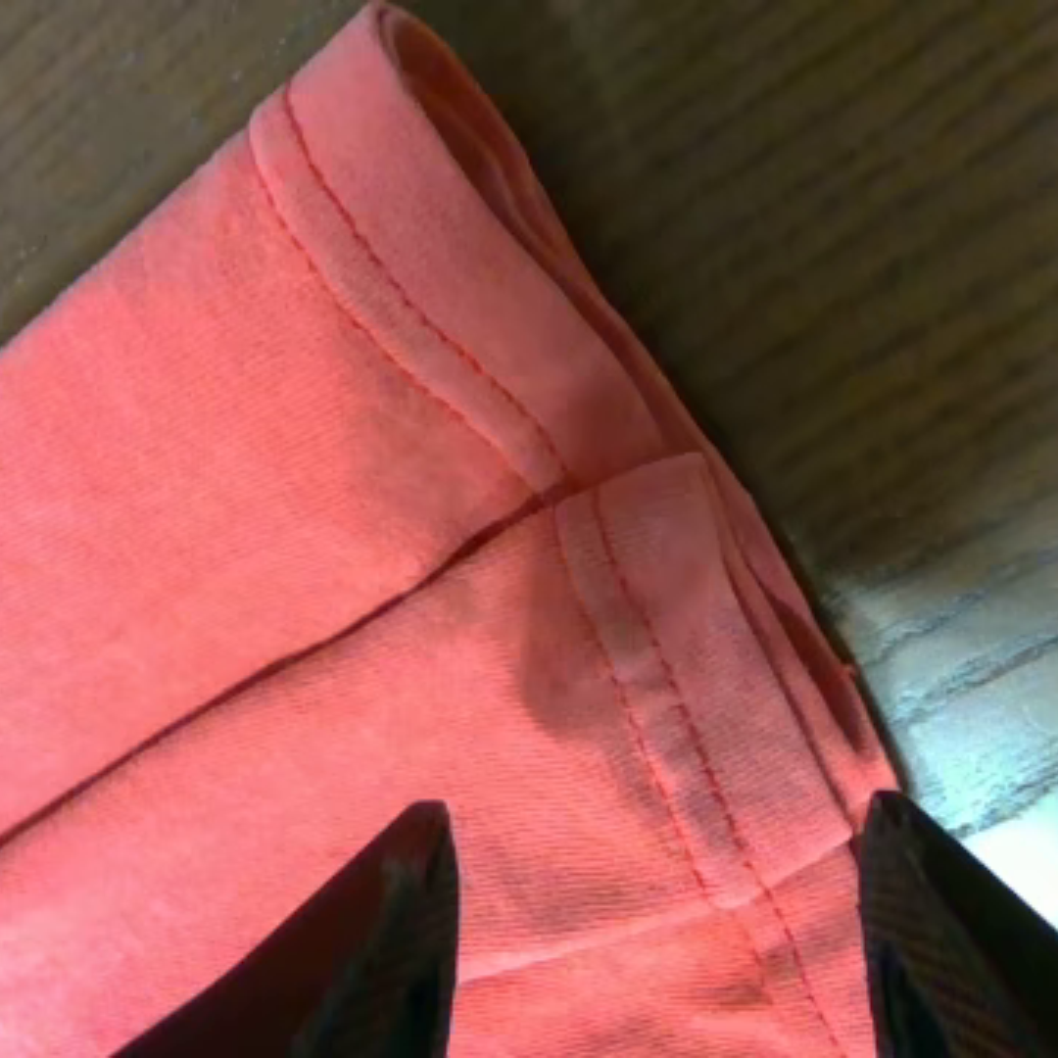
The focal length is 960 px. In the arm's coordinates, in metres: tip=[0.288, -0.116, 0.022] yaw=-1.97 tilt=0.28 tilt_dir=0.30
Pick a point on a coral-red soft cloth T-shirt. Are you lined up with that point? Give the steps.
Coral-red soft cloth T-shirt: at (304, 559)
Where the gripper would land: (690, 756)
Gap right in the picture ≈ -0.053 m
Gap up in the picture ≈ 0.022 m
Picture right, in the arm's axes = (cos(yaw), sin(yaw)) = (cos(-1.97), sin(-1.97)) = (-0.389, -0.921)
Picture up, in the arm's axes = (-sin(yaw), cos(yaw)) = (0.921, -0.389)
Move = gap right · picture right + gap up · picture up = -0.053 · (-0.389, -0.921) + 0.022 · (0.921, -0.389) = (0.041, 0.040) m
Goal = tip + move = (0.288, -0.116) + (0.041, 0.040) = (0.329, -0.076) m
Distance to move = √(0.041² + 0.040²) = 0.057 m
Lined up (within 0.02 m)? 0.057 ≥ 0.02, so no
